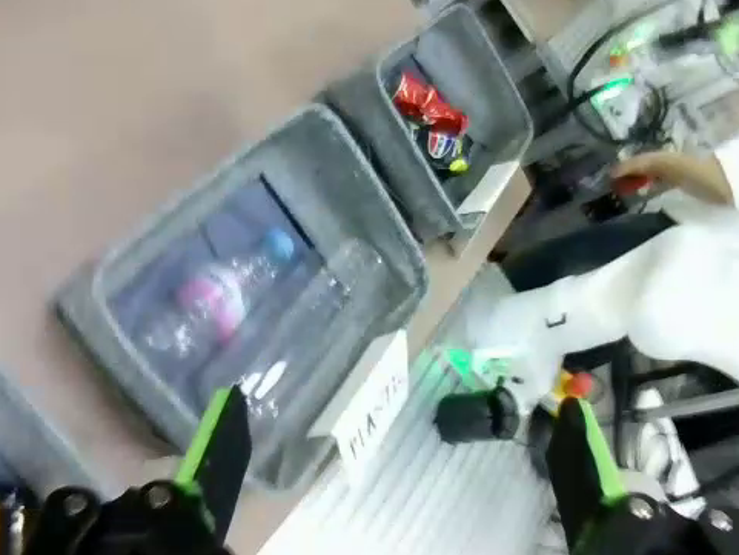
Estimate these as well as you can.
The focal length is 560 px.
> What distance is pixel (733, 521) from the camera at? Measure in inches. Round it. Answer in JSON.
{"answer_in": 3}
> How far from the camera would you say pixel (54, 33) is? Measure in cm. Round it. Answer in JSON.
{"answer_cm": 44}
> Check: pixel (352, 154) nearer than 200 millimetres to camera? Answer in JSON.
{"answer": false}
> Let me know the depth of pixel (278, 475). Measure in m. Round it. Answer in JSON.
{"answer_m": 0.43}
